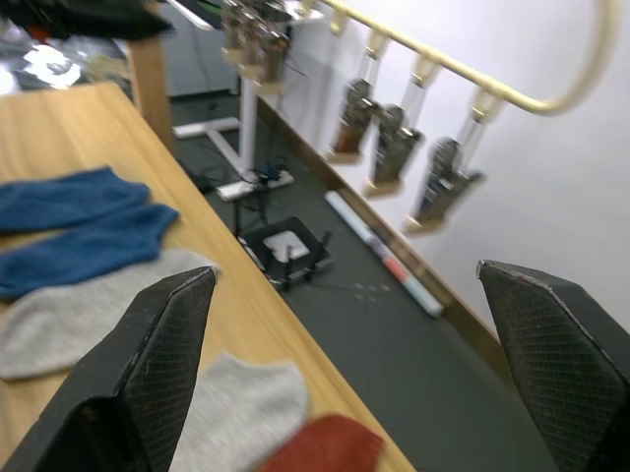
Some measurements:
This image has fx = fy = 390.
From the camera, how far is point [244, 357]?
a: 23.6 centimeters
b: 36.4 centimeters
b
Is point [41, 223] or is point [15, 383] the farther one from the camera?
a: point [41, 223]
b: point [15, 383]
a
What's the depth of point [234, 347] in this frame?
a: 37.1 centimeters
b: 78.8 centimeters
a
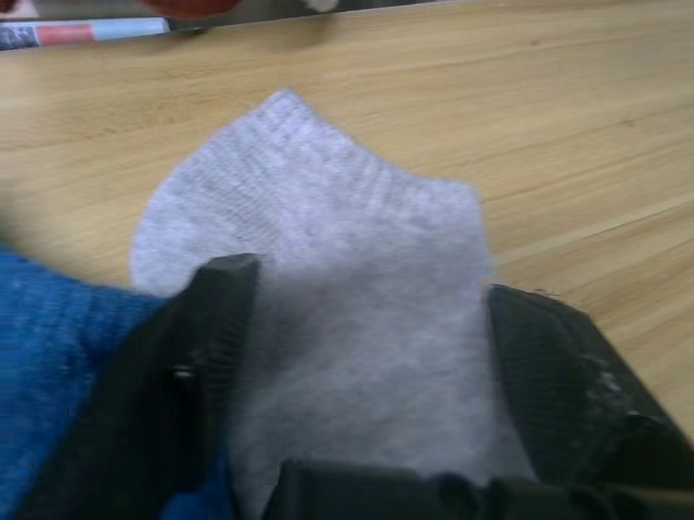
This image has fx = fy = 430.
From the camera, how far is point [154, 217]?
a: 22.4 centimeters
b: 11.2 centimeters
b
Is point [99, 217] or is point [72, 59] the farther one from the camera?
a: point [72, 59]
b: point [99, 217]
a
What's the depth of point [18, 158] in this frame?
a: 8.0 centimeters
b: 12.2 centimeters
b
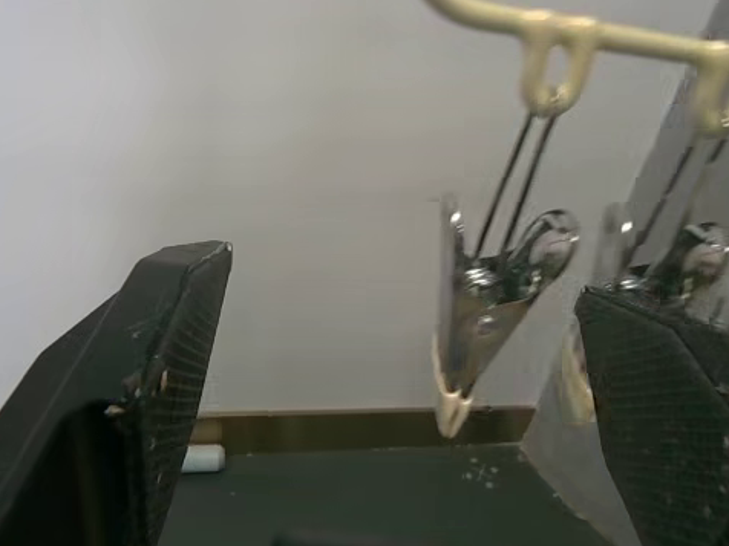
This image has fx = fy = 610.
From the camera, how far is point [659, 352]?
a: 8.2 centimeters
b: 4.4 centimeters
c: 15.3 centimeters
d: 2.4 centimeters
a
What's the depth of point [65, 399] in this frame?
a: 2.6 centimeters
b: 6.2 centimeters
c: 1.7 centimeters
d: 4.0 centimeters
b
